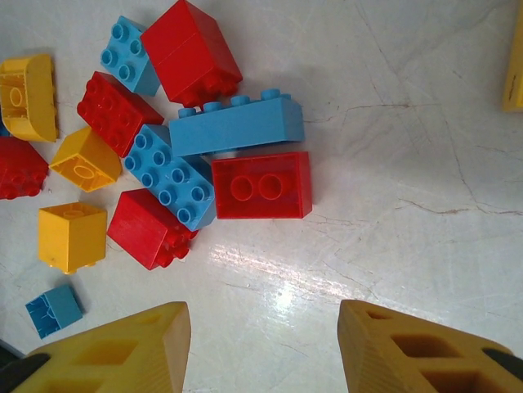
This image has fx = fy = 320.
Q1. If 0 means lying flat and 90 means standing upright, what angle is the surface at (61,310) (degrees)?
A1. 90

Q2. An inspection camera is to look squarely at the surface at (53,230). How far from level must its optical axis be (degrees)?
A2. 89

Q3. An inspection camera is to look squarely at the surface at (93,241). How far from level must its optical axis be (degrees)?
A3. 1

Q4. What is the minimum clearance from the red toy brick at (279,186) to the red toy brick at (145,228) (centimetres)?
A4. 2.7

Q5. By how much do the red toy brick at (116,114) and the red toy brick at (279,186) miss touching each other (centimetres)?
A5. 5.4

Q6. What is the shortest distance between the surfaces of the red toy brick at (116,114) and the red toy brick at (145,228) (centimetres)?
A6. 2.3

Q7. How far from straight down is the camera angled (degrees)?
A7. 25

